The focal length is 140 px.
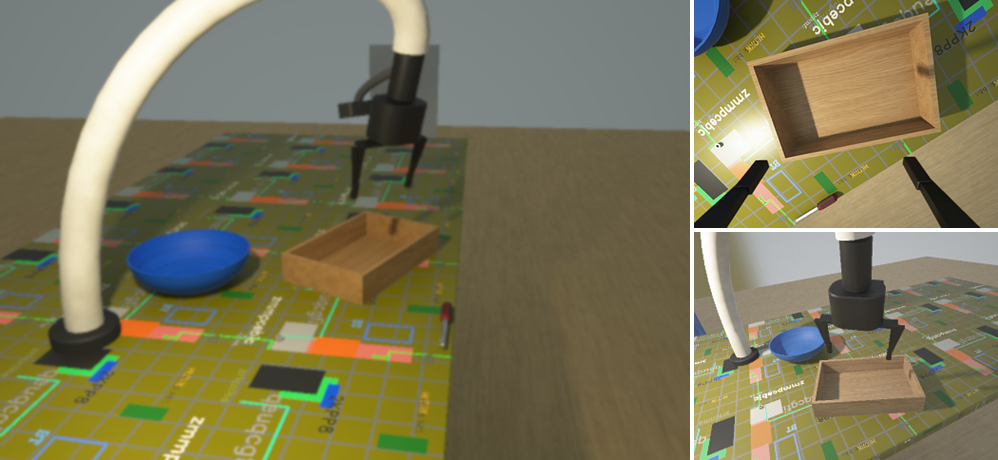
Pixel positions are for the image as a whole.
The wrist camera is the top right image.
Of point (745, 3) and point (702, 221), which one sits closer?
point (702, 221)

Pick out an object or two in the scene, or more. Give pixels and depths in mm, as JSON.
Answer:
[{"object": "screwdriver", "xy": [820, 206], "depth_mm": 275}, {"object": "tray", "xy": [851, 90], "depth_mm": 237}, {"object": "nut", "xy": [718, 146], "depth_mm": 271}]

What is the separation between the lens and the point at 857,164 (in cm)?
26.8

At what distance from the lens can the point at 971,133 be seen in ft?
3.037

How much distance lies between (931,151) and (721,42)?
3.715ft

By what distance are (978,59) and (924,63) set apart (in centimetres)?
10.6

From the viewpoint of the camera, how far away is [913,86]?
0.757 ft

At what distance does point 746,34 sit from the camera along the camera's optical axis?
22.9 centimetres

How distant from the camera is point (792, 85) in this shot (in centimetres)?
23.9

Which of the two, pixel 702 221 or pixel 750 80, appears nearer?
pixel 702 221

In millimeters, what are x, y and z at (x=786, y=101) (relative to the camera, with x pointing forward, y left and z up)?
(246, 103, 22)

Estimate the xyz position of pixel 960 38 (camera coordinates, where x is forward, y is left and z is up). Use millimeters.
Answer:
(216, -174, 115)

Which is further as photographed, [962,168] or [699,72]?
[962,168]

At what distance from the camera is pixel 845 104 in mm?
242

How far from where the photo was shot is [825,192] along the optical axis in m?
0.284

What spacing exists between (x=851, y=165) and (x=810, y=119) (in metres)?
0.114

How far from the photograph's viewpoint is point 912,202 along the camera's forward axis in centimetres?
105.5

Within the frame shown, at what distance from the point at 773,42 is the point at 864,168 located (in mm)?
267
